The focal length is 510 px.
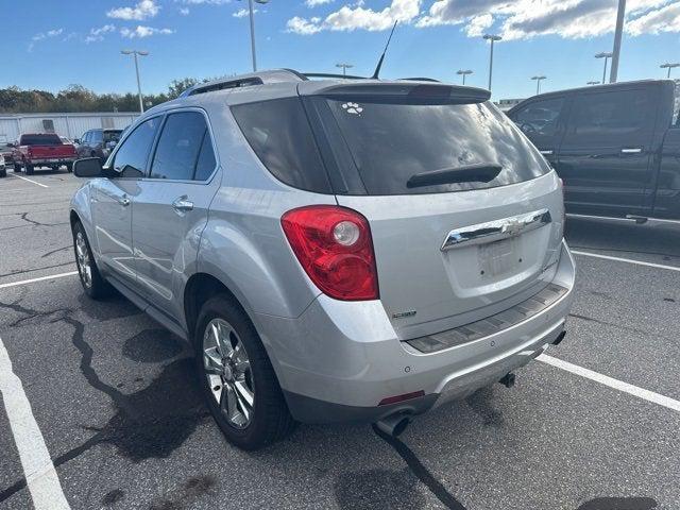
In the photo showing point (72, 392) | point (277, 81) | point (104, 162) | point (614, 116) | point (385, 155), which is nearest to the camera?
point (385, 155)

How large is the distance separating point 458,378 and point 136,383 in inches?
87.4

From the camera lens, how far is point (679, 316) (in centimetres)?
427

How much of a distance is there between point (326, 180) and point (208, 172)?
0.92 m

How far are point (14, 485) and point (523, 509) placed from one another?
235 cm

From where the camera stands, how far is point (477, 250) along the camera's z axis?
2.27m

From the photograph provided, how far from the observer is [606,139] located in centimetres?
643

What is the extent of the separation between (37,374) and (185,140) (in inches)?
77.1

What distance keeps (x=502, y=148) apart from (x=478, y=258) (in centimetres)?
72

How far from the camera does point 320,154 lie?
2.13m

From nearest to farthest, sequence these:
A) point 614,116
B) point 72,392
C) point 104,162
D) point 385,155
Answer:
point 385,155, point 72,392, point 104,162, point 614,116

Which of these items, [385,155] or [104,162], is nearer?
[385,155]

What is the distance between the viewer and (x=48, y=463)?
8.40 feet

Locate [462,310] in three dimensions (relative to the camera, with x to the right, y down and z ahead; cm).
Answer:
(54, 25, 225)

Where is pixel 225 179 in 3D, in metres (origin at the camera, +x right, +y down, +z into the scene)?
(-0.57, -0.38, 2.54)

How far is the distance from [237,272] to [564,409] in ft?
6.70

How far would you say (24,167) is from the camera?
23.0 meters

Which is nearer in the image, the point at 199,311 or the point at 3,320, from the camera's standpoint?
the point at 199,311

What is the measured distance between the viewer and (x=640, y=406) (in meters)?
2.94

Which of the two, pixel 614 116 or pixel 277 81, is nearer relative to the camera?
pixel 277 81

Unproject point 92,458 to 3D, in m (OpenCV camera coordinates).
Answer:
(-1.26, 1.04, 2.59)

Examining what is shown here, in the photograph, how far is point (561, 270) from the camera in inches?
114

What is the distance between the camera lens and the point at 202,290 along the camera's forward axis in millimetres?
2762
